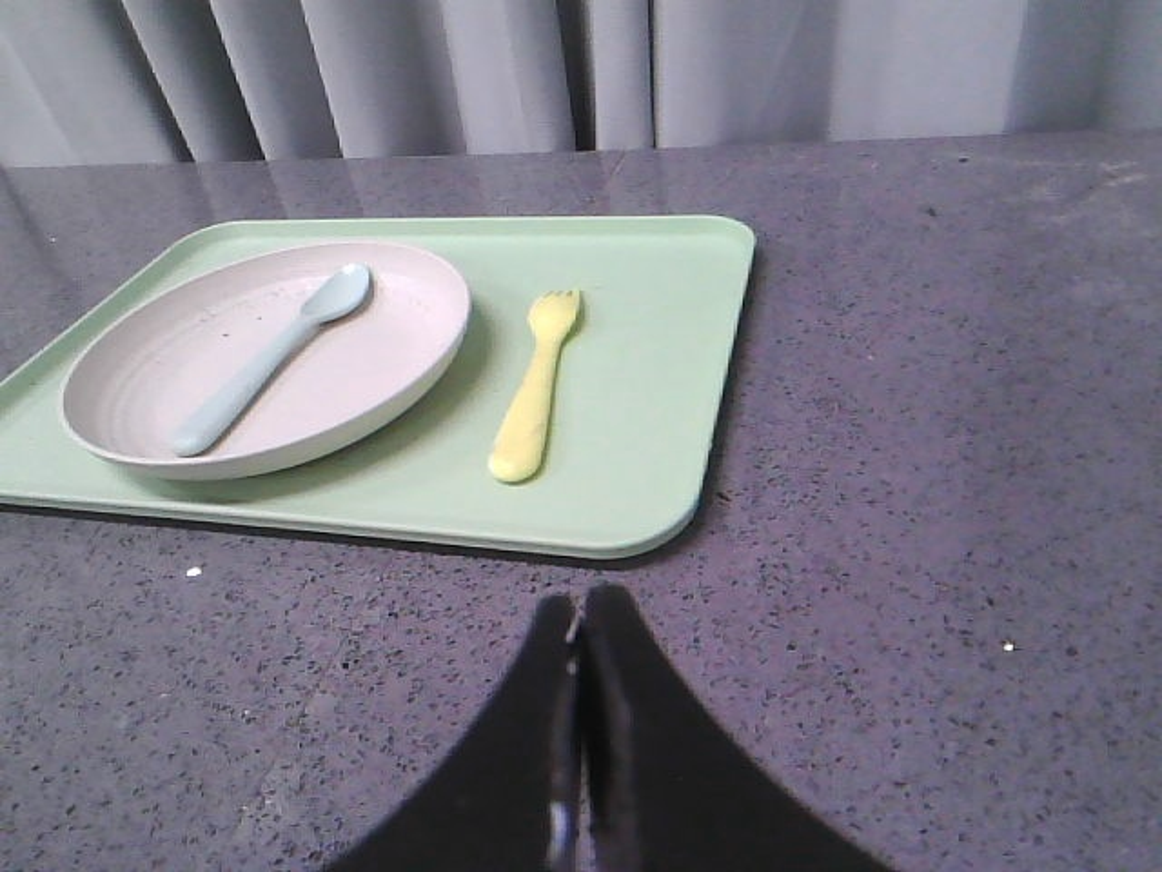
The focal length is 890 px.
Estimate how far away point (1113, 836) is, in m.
0.231
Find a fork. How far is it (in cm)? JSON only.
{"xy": [518, 449], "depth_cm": 37.8}
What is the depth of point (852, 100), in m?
0.610
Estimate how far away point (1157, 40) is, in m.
0.538
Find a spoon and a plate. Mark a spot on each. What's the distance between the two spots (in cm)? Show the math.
Spoon: pixel (345, 291), depth ≈ 49.7 cm
Plate: pixel (171, 353), depth ≈ 47.9 cm
Offset in the image plane ≈ 9.4 cm
Depth offset = 49.7 - 47.9 = 1.8 cm
Total distance = √(offset in the image plane² + depth offset²) = √(9.4² + 1.8²) = 9.6 cm
